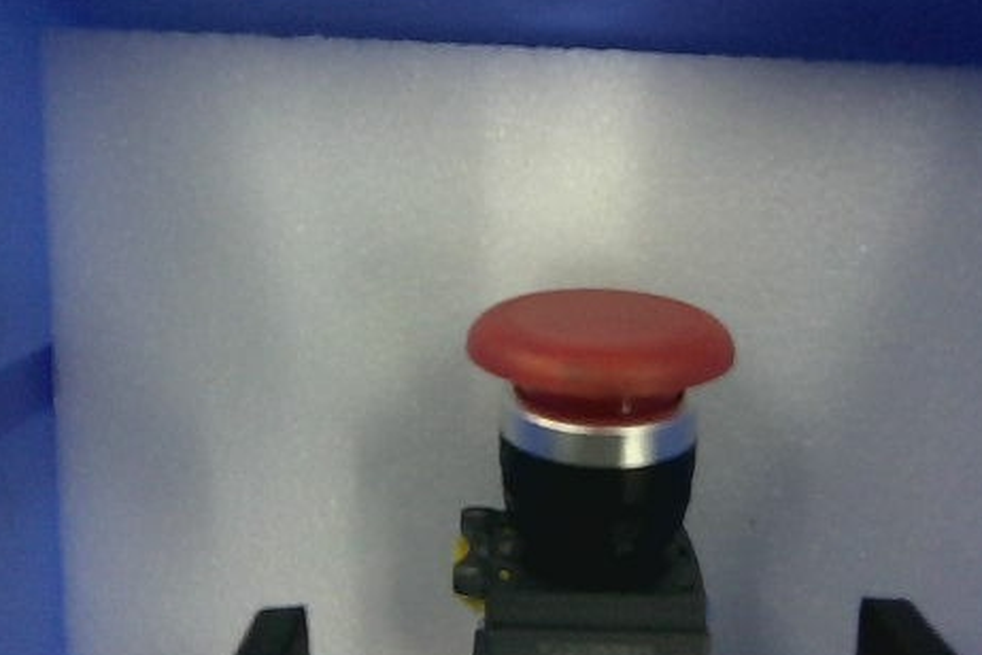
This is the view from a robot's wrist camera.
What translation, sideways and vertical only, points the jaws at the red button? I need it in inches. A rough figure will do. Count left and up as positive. +0, +2
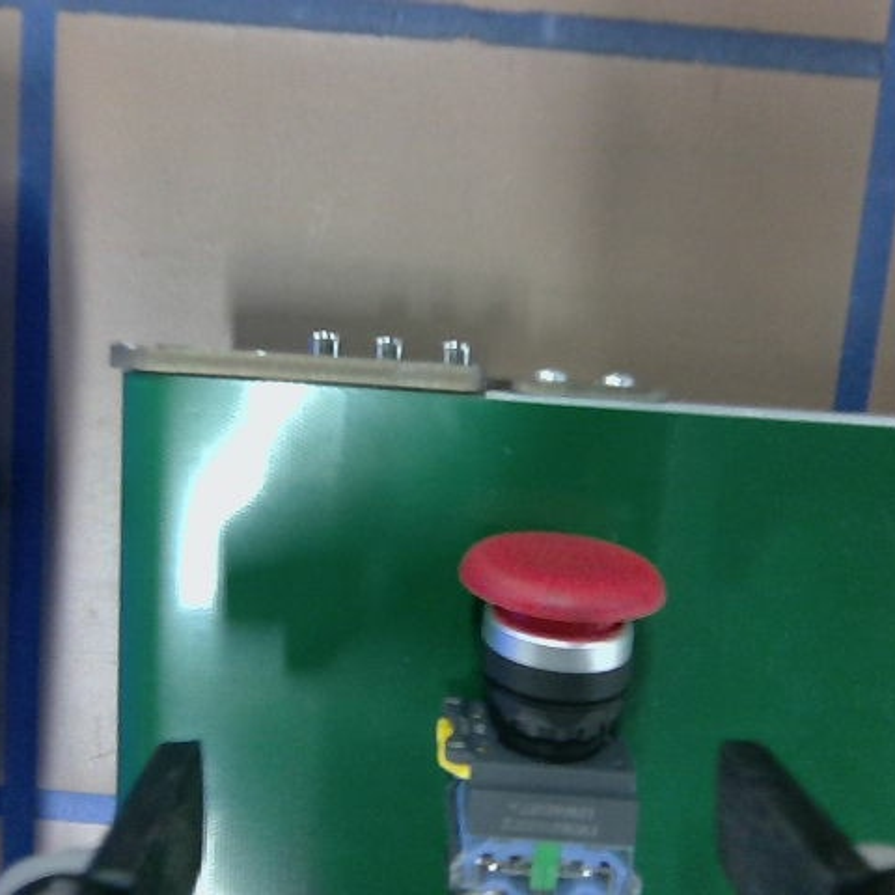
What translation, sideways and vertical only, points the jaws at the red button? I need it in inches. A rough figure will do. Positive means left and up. -1, +1
